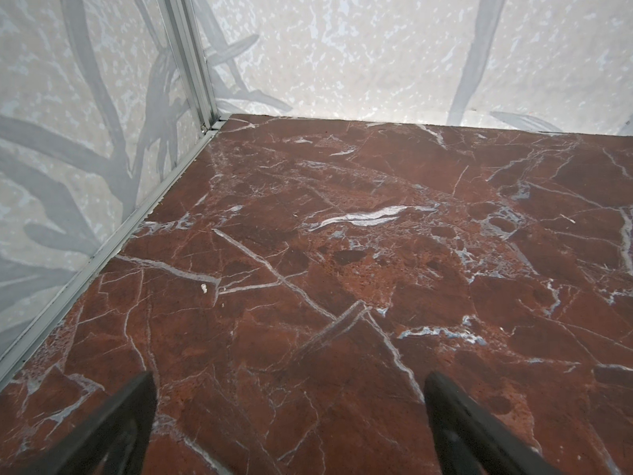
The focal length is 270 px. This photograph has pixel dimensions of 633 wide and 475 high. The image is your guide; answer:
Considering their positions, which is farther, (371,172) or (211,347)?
(371,172)

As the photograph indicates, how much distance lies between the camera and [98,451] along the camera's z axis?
0.208 feet

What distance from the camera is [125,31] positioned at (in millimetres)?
292

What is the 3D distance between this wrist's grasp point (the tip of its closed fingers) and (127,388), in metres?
0.052

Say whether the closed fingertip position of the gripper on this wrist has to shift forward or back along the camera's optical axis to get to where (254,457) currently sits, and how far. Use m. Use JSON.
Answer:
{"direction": "forward", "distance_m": 0.047}

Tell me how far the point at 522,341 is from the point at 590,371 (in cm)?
3.4

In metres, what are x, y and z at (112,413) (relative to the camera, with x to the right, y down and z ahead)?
(-0.057, 0.046, 0.069)

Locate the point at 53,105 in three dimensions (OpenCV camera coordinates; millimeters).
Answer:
(-252, -118, 232)

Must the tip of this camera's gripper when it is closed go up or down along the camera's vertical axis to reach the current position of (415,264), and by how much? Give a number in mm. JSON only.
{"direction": "up", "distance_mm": 30}

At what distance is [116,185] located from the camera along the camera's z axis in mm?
306

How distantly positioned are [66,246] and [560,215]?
0.485 metres

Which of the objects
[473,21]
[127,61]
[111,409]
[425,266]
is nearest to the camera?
[111,409]

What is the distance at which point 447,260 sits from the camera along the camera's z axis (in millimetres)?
230

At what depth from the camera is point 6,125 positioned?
200 mm

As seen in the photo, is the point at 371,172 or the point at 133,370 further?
the point at 371,172

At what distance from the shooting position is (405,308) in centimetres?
20.0

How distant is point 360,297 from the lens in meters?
0.205

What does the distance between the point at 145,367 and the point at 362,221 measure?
0.670 feet

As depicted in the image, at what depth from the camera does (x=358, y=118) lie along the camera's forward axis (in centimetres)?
42.7

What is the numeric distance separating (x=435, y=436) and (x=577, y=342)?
0.527ft

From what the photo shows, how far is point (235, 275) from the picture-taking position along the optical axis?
217mm

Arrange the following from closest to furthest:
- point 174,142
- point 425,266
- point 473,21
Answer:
1. point 425,266
2. point 473,21
3. point 174,142

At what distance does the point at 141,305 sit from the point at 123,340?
0.086 ft

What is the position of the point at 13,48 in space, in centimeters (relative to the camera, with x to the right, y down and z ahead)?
(-25.3, -14.7, 19.8)

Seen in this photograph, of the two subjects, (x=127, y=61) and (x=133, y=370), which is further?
(x=127, y=61)

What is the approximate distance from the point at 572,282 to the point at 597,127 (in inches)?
11.57

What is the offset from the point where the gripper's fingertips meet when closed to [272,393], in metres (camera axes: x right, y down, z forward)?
(-0.018, 0.039, 0.068)
